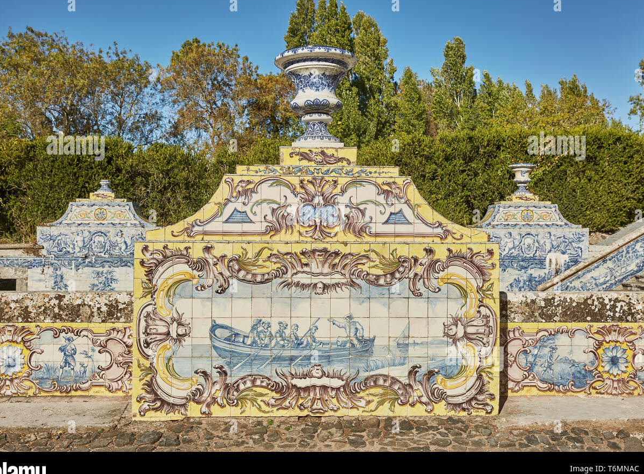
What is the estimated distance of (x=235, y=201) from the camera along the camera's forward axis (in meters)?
4.09

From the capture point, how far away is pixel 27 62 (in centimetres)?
2007

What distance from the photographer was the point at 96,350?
13.8 feet

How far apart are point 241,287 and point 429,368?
1733 mm

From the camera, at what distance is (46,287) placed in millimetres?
8041

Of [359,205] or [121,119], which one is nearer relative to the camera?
[359,205]

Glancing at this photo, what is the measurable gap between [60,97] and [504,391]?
22138 mm

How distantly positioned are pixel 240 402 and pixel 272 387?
0.96 ft

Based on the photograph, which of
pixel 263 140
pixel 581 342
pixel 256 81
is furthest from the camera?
pixel 256 81

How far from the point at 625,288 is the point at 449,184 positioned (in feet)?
19.2

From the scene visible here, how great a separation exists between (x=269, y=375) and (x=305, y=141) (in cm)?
224

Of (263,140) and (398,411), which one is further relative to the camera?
(263,140)

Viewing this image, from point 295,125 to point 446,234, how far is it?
18.8 m

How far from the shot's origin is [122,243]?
8.08 m

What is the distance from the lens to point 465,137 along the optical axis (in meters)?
13.0

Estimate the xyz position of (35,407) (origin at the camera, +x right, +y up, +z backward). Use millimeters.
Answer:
(-2424, -1441, -3949)

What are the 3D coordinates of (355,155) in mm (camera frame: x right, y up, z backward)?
(324, 792, -4599)

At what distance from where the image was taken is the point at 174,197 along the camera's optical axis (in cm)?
1326

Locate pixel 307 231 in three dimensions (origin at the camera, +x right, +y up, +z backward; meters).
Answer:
(-0.13, 0.05, -4.08)

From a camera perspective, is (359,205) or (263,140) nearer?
(359,205)

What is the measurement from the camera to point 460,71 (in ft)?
88.5

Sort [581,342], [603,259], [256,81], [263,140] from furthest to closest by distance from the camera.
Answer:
[256,81], [263,140], [603,259], [581,342]

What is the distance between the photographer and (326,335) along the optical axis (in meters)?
3.96
